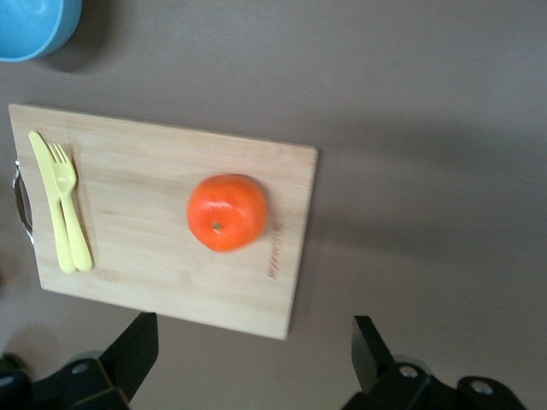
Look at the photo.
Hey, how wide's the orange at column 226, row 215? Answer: 7.4 centimetres.
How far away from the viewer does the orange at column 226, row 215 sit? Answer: 29.7 centimetres.
